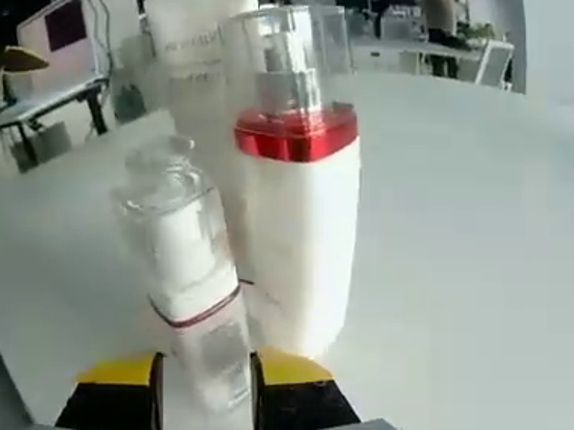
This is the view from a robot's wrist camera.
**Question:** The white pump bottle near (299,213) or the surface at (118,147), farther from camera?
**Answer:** The surface at (118,147) is the farther one.

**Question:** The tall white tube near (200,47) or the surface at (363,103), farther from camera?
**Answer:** The surface at (363,103) is the farther one.

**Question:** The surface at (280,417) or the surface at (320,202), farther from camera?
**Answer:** The surface at (320,202) is the farther one.

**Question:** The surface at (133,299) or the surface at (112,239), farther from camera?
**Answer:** The surface at (112,239) is the farther one.

